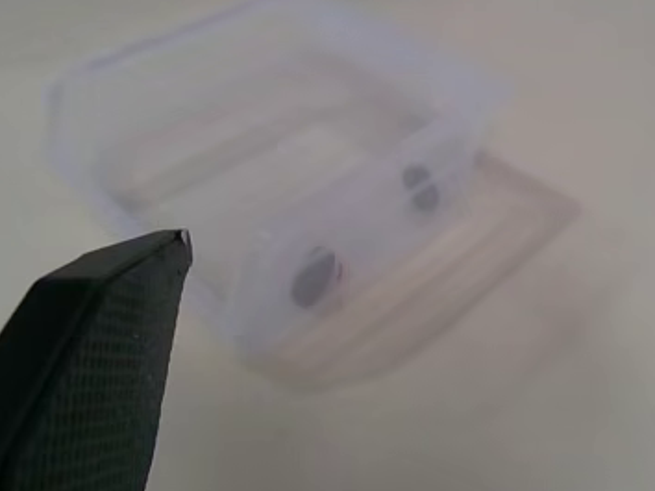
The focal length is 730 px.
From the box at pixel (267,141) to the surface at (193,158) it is 2.8 cm.
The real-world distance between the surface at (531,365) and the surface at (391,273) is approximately 5.3 cm.
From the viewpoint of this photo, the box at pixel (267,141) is 27.6 cm away.
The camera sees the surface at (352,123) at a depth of 28.3 cm.
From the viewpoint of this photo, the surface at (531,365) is 20.1 cm away.
